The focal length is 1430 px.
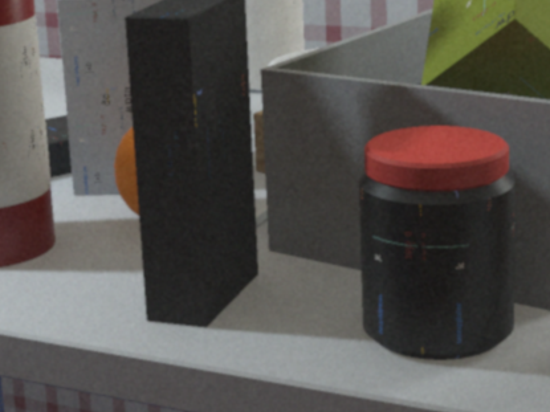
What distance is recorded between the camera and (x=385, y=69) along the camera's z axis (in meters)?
0.995

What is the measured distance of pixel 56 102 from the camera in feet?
4.350

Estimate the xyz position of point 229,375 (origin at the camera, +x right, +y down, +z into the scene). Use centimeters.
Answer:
(-2.4, 8.9, 75.4)

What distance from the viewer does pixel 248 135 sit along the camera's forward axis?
849 mm

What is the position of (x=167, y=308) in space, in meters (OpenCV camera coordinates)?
(-0.061, 0.058, 0.812)

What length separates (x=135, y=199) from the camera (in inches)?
37.34

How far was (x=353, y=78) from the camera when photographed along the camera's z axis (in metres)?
0.850

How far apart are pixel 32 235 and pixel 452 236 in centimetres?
31.3

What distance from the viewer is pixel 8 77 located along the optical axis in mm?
883

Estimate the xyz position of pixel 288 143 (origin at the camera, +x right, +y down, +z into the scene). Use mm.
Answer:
(8, -39, 889)

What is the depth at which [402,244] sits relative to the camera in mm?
737

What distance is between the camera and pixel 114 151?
1.038 m

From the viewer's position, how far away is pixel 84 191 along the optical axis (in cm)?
104.9
